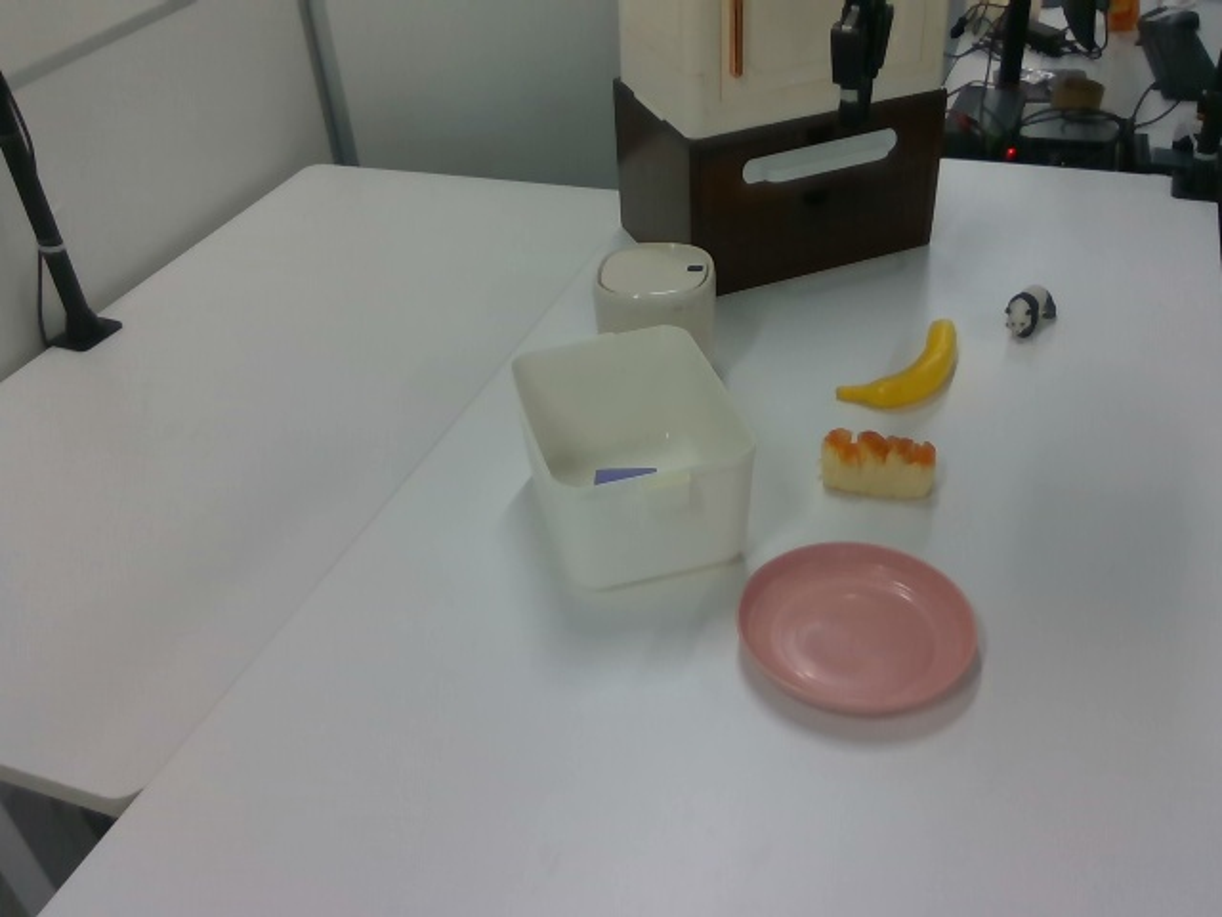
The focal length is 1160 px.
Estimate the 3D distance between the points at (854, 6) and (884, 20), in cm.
5.1
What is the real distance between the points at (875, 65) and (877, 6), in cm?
5.7
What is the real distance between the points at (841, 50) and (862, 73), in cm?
4.6
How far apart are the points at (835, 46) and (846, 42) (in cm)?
1.1
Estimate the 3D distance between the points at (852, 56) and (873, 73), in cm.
7.7
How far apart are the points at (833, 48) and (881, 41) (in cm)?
7.5
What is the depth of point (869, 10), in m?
1.05
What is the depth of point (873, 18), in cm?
106.1
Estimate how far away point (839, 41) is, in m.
1.04
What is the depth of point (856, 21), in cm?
104.5
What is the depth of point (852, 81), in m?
1.07
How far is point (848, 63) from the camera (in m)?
1.05
